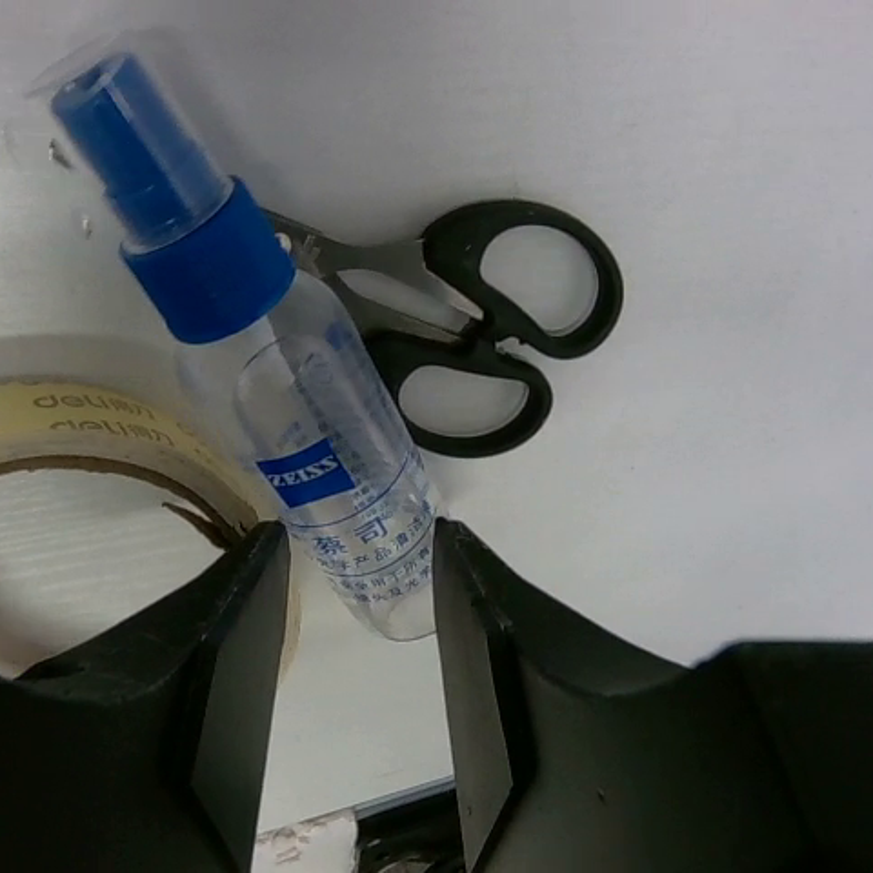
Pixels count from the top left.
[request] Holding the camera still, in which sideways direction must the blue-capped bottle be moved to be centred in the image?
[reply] Right.
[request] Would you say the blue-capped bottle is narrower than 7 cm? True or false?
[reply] True.
